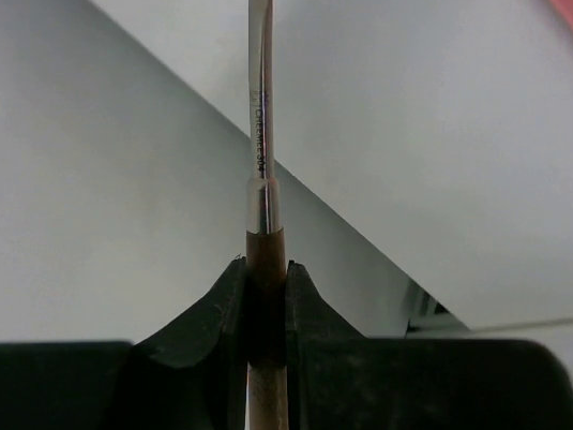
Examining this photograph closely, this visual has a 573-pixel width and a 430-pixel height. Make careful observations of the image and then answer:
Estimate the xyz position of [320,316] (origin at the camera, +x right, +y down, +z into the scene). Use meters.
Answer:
(0.008, 0.023, 0.096)

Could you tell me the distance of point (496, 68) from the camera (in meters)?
0.20

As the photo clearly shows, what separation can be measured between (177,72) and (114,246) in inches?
5.11

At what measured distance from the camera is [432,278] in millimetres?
353

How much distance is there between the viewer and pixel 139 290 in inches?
11.95

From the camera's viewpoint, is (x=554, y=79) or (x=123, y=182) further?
(x=123, y=182)

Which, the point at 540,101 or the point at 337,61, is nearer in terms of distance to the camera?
the point at 540,101

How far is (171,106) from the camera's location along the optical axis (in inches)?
12.88

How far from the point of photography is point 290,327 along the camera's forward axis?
89mm

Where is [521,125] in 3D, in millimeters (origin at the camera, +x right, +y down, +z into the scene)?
(124, -47, 220)

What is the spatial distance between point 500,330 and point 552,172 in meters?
0.19

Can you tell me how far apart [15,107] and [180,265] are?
0.504ft

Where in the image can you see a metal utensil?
(258,123)

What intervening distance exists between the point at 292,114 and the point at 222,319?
20.6cm

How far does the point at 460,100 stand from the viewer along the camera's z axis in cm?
22.3

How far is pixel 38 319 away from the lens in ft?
0.86

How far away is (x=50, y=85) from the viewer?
0.29 m

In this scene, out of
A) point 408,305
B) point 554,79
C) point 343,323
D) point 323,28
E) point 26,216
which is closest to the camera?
point 343,323
